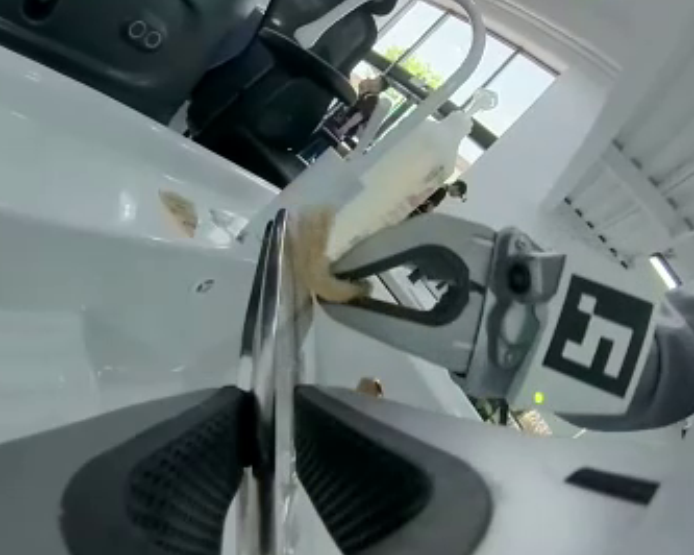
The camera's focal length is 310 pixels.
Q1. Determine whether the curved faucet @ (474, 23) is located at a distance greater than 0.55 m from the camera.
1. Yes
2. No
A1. 2

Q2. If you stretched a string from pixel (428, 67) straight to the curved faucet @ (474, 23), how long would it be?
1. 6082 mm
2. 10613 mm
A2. 1

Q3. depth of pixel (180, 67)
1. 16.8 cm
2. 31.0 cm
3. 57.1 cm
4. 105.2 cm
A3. 2

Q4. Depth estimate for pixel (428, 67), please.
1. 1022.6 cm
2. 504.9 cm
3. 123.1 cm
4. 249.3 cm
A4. 2

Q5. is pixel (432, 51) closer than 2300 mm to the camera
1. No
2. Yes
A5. 1

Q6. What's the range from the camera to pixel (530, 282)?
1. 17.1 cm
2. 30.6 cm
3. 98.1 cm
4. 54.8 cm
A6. 1

